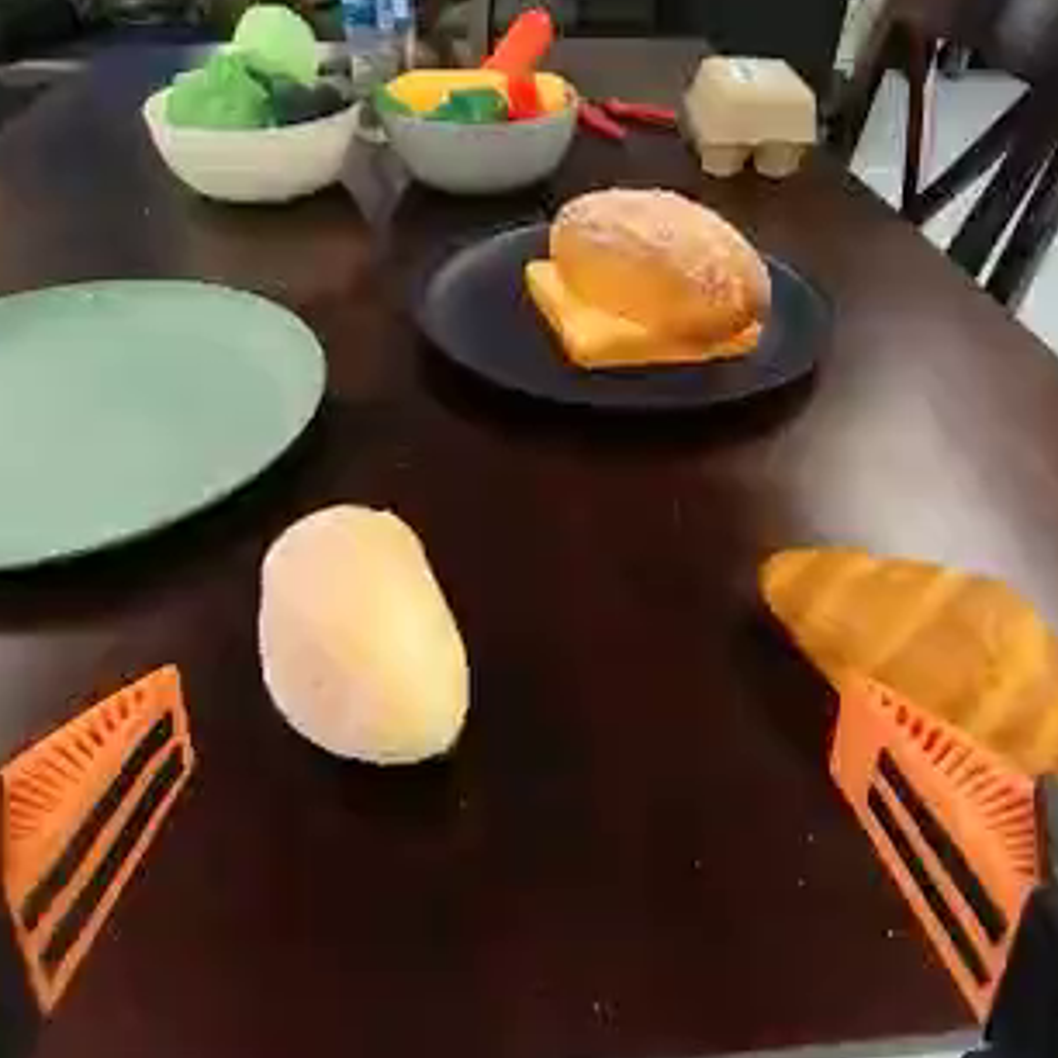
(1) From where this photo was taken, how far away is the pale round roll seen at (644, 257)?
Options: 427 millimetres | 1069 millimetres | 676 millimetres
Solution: 427 millimetres
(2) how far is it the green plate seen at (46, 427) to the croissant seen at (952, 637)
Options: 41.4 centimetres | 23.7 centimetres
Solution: 41.4 centimetres
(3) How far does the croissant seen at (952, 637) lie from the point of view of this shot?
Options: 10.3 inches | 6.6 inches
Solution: 10.3 inches
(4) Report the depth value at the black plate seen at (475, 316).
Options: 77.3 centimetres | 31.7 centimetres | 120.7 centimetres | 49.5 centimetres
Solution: 49.5 centimetres
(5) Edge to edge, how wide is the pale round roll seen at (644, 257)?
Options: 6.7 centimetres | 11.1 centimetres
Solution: 6.7 centimetres
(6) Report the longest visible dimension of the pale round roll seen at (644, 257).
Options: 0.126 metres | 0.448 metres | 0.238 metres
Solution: 0.126 metres
